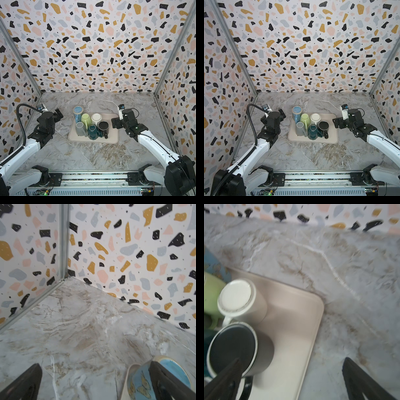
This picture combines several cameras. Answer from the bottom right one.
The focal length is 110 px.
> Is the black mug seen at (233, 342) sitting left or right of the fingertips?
left
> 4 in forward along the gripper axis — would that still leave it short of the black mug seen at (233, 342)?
No.
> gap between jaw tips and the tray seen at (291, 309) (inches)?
7.5
